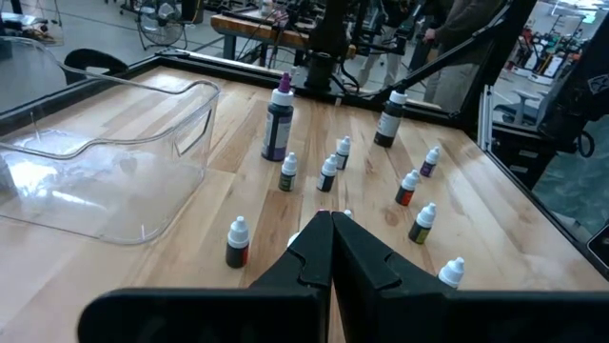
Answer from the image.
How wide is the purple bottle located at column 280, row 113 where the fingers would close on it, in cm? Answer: 3.1 centimetres
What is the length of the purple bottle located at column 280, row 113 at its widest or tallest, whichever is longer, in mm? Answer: 118 millimetres
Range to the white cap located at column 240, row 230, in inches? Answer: 9.8 inches
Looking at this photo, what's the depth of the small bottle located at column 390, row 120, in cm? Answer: 52.6 centimetres
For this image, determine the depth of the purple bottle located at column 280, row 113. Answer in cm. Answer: 39.8 centimetres
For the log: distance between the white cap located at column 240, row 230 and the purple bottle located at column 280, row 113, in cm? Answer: 19.4 centimetres
